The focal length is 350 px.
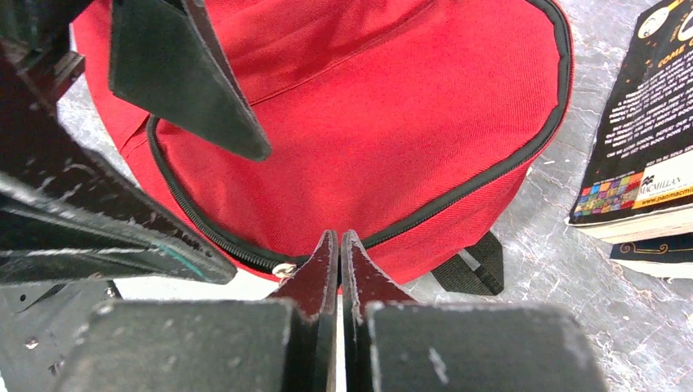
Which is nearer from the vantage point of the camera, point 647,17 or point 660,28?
point 660,28

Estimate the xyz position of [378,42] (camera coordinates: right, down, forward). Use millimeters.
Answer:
(26, -120, 274)

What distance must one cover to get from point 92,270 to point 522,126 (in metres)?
0.20

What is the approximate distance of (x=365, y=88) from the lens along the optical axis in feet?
0.84

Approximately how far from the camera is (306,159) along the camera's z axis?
0.781 feet

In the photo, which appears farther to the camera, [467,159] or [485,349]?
[467,159]

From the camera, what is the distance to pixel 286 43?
0.843 ft

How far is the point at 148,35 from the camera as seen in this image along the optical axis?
132mm

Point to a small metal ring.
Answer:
(283, 269)

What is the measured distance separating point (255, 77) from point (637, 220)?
0.884 feet

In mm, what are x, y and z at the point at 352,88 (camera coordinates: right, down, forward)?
(6, -80, 261)

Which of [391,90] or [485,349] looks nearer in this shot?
[485,349]

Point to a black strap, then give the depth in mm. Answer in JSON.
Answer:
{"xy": [475, 266], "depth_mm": 268}

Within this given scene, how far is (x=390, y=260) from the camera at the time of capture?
7.47 inches

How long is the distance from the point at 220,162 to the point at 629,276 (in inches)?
11.56

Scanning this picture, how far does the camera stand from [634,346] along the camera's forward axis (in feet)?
0.79

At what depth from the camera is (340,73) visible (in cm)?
27.2

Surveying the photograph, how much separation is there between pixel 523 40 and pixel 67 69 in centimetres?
23.2

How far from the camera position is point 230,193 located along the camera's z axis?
207 mm
